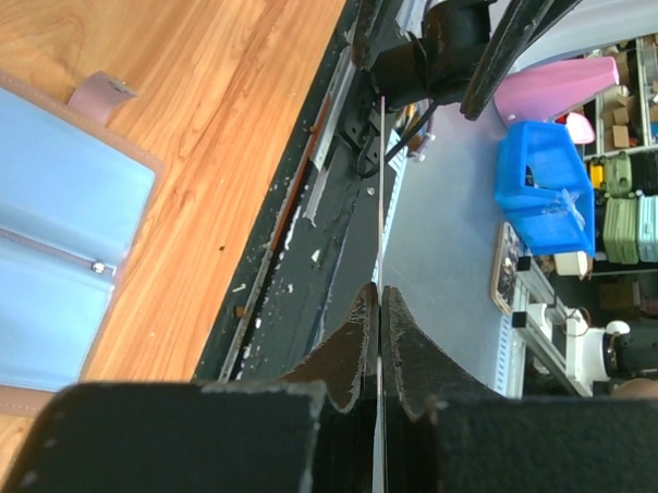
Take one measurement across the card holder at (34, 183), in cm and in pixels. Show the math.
Real size ~ 16.5 cm
Edge pixels: (15, 411), (44, 95)
Apparent size = sqrt((44 - 15)**2 + (411 - 95)**2) = 317 px
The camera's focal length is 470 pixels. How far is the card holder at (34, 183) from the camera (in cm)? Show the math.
Depth = focal length * real size / apparent size = 470 * 16.5 / 317 = 24.5 cm
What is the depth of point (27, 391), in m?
0.233
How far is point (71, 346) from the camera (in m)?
0.247
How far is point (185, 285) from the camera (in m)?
0.314
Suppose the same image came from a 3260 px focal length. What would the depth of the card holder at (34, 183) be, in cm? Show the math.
Depth = focal length * real size / apparent size = 3260 * 16.5 / 317 = 169.7 cm
